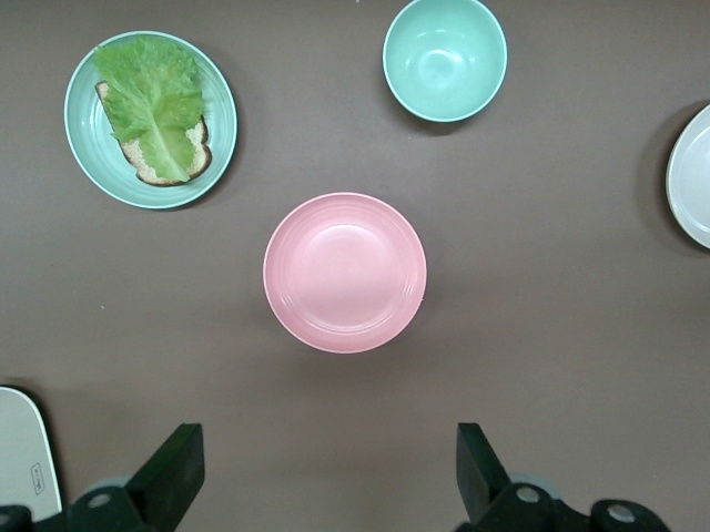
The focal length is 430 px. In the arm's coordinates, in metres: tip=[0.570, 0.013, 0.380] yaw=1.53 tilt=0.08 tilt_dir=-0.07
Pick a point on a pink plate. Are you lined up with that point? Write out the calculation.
Pink plate: at (344, 261)
Spot straight below the gripper: (351, 269)
Gap right in the image ~ -0.008 m
Gap up in the image ~ 0.011 m
Image right, in the arm's axes = (cos(yaw), sin(yaw)) = (cos(1.53), sin(1.53)) = (0.041, 0.999)
Image up, in the arm's axes = (-sin(yaw), cos(yaw)) = (-0.999, 0.041)
Move = gap right * image right + gap up * image up = -0.008 * (0.041, 0.999) + 0.011 * (-0.999, 0.041) = (-0.011, -0.008) m
Goal = tip + move = (0.570, 0.013) + (-0.011, -0.008) = (0.559, 0.005) m
Length of the move = sqrt((-0.011)**2 + (-0.008)**2) = 0.014 m
Lined up (within 0.02 m)? 0.014 < 0.02, so yes
